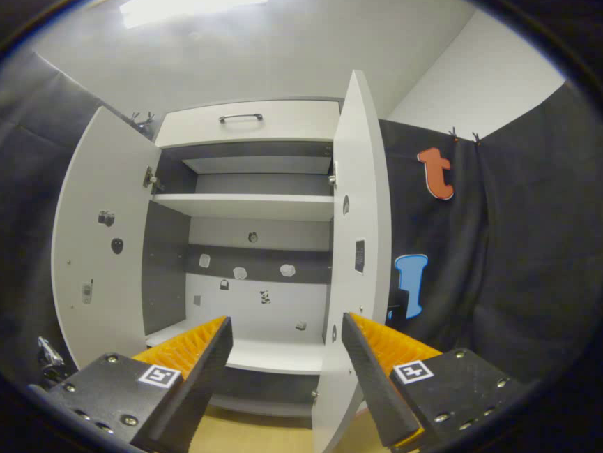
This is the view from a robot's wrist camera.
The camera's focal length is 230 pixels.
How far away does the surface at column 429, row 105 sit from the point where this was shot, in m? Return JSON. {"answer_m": 1.262}
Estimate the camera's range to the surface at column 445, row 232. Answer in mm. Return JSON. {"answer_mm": 786}
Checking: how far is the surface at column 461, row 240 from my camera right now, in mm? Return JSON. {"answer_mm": 774}
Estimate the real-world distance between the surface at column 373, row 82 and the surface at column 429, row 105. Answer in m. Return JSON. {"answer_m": 0.486}
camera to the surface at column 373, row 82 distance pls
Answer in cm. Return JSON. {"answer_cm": 137.4}
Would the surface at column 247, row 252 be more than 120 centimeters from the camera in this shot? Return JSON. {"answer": false}
